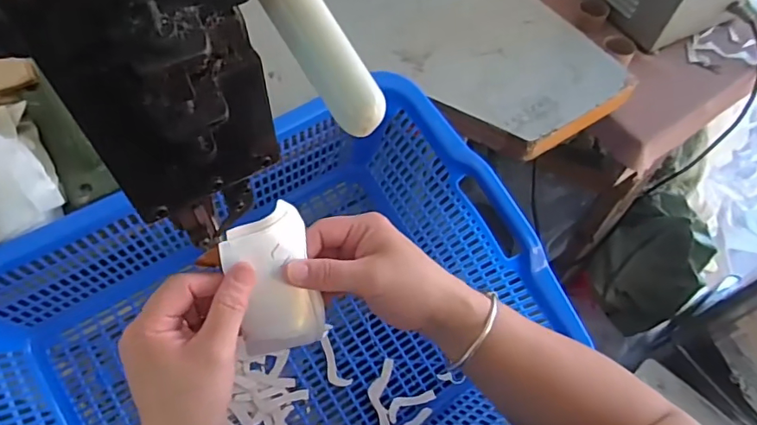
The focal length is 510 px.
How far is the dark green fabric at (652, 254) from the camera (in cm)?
103.5
